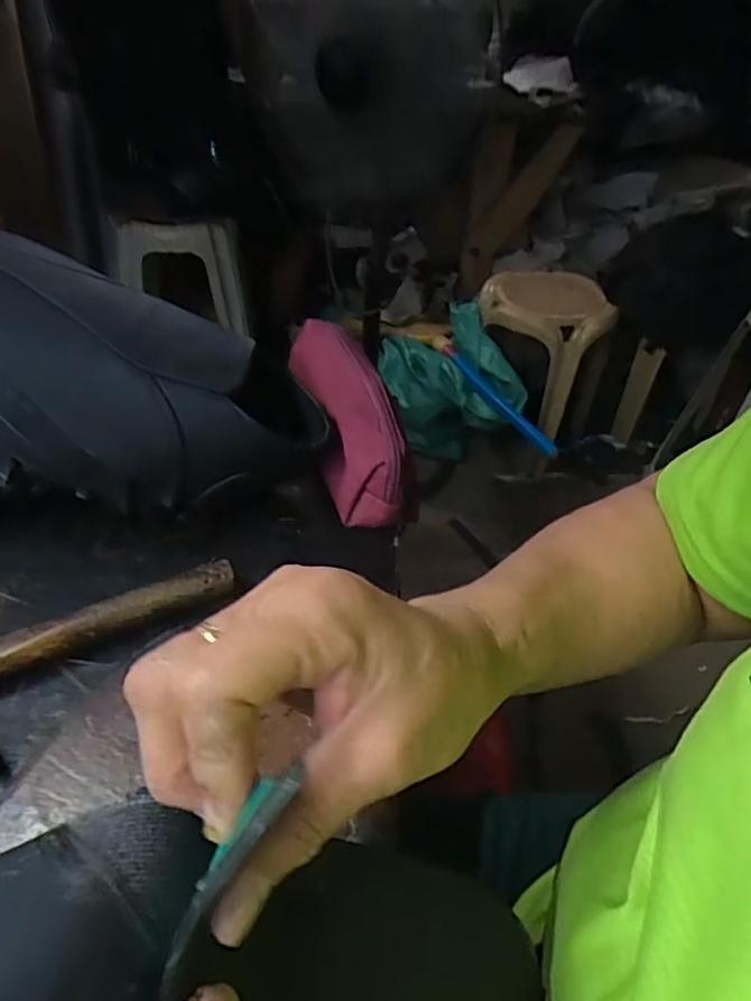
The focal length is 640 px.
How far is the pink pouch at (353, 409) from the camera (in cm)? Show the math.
Opposite edges: (316, 318), (385, 527)
Real span ≈ 17.6 cm
Span in pixels = √((385 - 316)² + (527 - 318)²) = 220 px
Distance from the camera = focal length · real span / span in pixels = 640 · 17.6 / 220 = 51.2 cm
